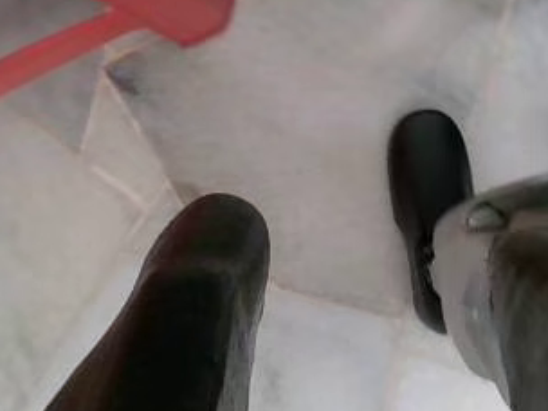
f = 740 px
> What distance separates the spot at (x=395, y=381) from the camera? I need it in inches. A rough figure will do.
The depth is 25 inches.
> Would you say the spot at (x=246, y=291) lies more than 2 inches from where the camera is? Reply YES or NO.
YES
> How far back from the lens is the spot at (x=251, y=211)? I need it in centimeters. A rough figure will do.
Approximately 9 centimeters.
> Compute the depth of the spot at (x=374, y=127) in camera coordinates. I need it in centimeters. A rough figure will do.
63 centimeters, roughly.
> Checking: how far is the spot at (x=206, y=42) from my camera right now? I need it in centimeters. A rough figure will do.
Looks like 64 centimeters.
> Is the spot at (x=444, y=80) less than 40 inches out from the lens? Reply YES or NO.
YES
